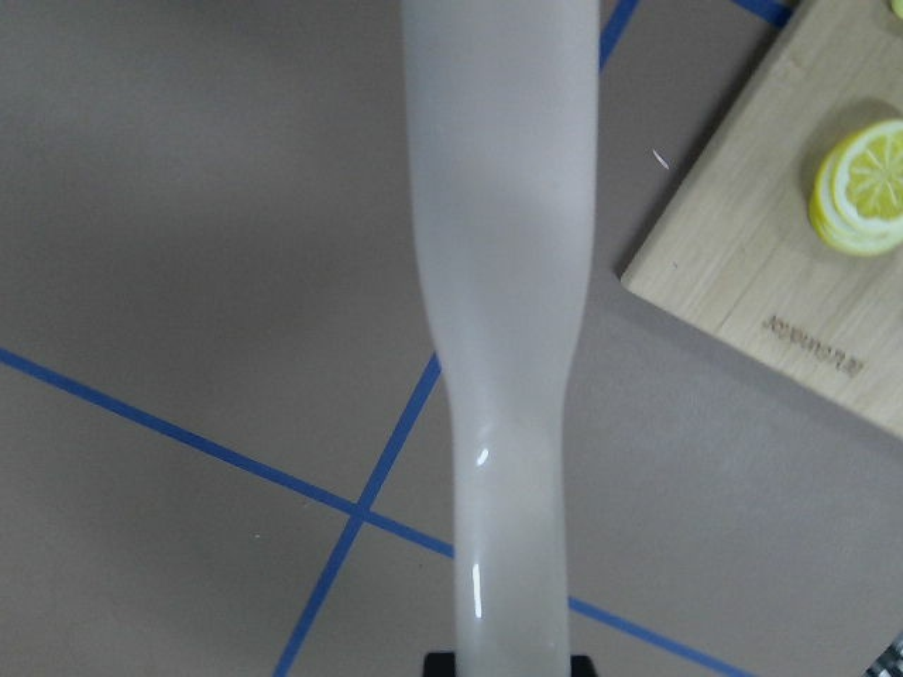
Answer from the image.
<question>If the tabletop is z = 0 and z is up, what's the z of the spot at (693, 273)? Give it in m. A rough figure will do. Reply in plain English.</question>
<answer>Relative to the tabletop, the height of the spot at (693, 273) is 0.02 m.</answer>
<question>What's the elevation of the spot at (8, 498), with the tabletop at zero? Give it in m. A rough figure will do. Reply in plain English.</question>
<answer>The spot at (8, 498) is 0.00 m above the tabletop.</answer>
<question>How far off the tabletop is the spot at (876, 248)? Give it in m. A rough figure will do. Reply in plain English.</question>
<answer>Measured up from the tabletop, the spot at (876, 248) is at 0.03 m.</answer>
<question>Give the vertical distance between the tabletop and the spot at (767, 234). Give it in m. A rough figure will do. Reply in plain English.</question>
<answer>Measured up from the tabletop, the spot at (767, 234) is at 0.02 m.</answer>
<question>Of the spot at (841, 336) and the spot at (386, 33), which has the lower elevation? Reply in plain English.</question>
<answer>The one that's lower is the spot at (386, 33).</answer>
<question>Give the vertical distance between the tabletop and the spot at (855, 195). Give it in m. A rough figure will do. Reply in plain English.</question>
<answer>Relative to the tabletop, the height of the spot at (855, 195) is 0.04 m.</answer>
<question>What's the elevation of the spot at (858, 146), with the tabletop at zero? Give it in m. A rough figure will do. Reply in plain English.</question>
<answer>The spot at (858, 146) is 0.03 m above the tabletop.</answer>
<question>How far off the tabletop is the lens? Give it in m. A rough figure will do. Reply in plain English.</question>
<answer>The camera is 0.40 m above the tabletop.</answer>
